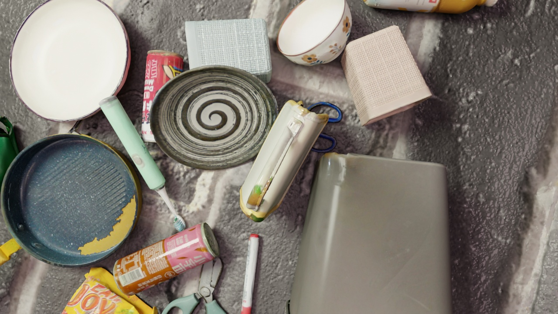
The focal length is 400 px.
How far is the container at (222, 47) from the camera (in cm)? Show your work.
Edge pixels: (187, 52), (270, 52)
True size ≈ 11.9 cm
Size in the image = 270 - 187 = 83 px
Distance = focal length · true size / size in the image = 400 · 11.9 / 83 = 57.3 cm
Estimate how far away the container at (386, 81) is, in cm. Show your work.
Edge pixels: (368, 34), (399, 112)
True size ≈ 12.1 cm
Size in the image = √((399 - 368)² + (112 - 34)²) = 84 px
Distance = focal length · true size / size in the image = 400 · 12.1 / 84 = 57.6 cm
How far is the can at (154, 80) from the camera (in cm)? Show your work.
Edge pixels: (163, 50), (154, 142)
True size ≈ 13.8 cm
Size in the image = √((163 - 154)² + (142 - 50)²) = 92 px
Distance = focal length · true size / size in the image = 400 · 13.8 / 92 = 60.0 cm
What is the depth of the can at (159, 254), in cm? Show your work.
Edge pixels: (115, 282), (215, 237)
True size ≈ 16.3 cm
Size in the image = √((215 - 115)² + (282 - 237)²) = 110 px
Distance = focal length · true size / size in the image = 400 · 16.3 / 110 = 59.3 cm
